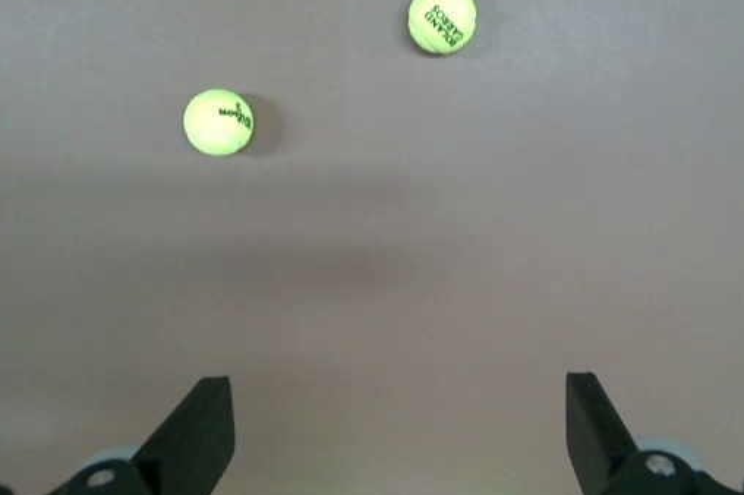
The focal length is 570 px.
Can you see if the ball at (441, 13) is left of the fingertips? Yes or no?
No

What up/down adjustment of the end effector, in its own frame, centers it on the ball at (441, 13)? Tell me briefly.
Around 17 cm up, I think.

How much does the wrist need to advance for the fingertips to be even with the ball at (441, 13)? Tell me briefly.
Roughly 41 cm ahead of the tips.

